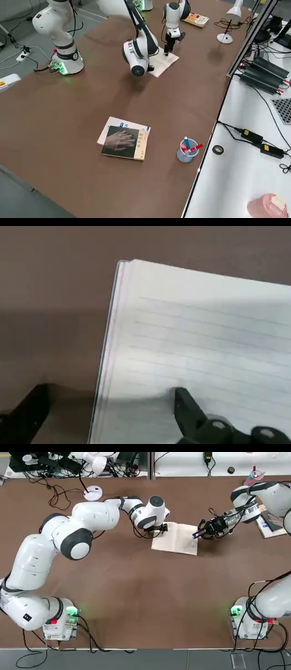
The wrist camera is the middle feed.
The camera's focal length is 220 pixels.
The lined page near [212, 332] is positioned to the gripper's right.
